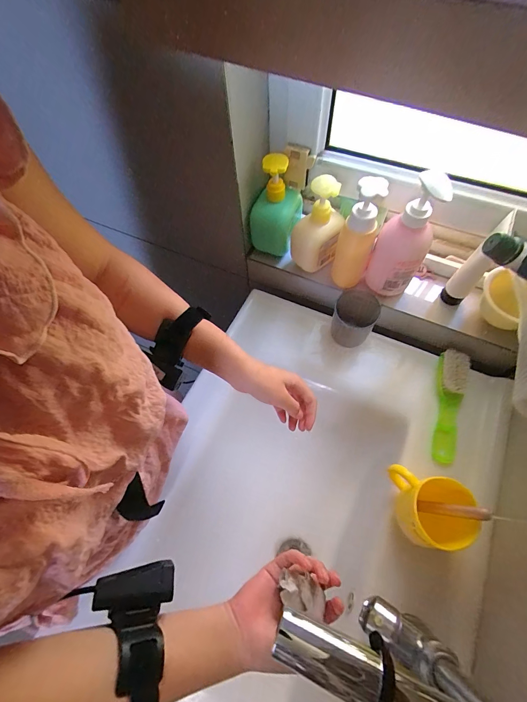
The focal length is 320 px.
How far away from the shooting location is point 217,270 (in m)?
0.703

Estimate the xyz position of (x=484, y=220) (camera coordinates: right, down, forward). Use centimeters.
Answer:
(32.7, -19.3, 46.9)

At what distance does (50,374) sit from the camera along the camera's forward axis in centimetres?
19.2

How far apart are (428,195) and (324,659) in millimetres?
489

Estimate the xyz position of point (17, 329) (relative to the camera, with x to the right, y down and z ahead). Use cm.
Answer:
(-13.3, -1.1, 17.2)

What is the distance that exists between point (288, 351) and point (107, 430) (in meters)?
0.404

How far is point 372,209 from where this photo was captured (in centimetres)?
46.3

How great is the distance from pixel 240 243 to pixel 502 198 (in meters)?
0.420

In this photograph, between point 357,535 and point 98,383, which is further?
point 357,535

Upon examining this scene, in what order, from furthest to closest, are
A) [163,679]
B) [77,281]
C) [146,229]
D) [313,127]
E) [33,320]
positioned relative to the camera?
[146,229] → [313,127] → [163,679] → [77,281] → [33,320]

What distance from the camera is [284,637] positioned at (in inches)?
7.94

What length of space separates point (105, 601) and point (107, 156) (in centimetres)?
67.1

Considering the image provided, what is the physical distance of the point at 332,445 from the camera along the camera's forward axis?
57.9 centimetres

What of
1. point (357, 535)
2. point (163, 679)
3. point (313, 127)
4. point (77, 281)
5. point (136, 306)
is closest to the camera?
point (77, 281)

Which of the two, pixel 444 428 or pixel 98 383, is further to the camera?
pixel 444 428

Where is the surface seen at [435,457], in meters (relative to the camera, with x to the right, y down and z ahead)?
(0.264, 0.163, 0.486)

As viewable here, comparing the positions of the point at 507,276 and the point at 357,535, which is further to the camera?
the point at 357,535

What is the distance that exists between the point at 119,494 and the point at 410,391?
0.456 meters

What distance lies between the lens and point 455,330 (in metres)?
0.540

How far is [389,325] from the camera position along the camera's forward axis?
0.593 m

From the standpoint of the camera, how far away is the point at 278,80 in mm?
426

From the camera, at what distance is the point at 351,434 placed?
569 millimetres

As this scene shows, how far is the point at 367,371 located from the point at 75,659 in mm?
508
